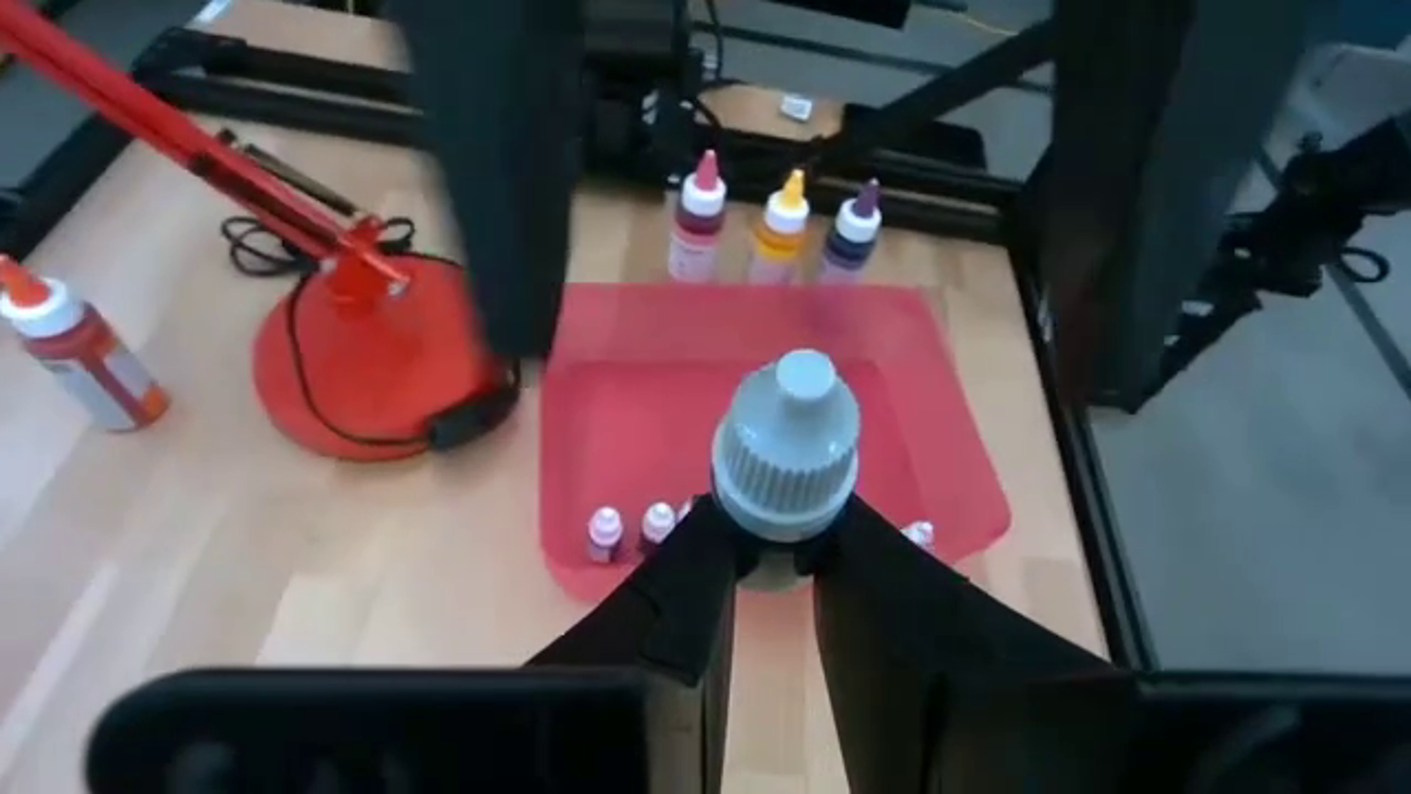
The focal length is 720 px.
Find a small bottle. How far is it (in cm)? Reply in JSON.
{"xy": [76, 345], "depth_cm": 35.4}
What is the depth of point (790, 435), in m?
0.077
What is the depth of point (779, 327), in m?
0.495
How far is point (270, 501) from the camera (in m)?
0.399
